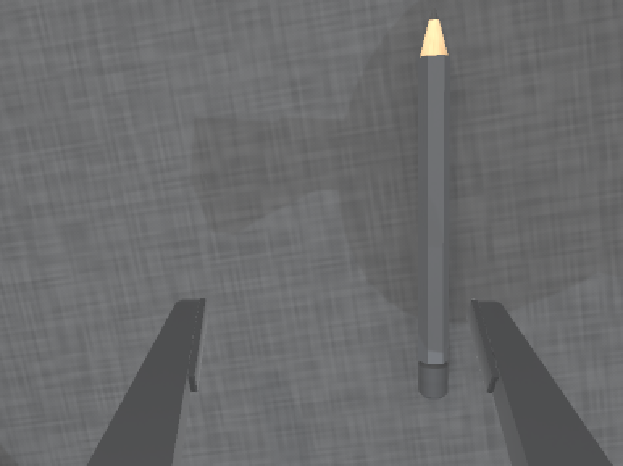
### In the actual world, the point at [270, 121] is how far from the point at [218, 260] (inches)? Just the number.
1.5

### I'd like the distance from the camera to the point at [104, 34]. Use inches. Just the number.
6.2

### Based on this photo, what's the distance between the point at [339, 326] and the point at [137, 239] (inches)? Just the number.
2.3

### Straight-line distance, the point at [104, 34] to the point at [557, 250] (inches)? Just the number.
5.0

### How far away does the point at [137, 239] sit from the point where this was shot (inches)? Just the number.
6.5

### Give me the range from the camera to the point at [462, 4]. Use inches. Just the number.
6.0

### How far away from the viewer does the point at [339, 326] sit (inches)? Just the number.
6.6

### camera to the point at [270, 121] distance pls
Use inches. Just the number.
6.2

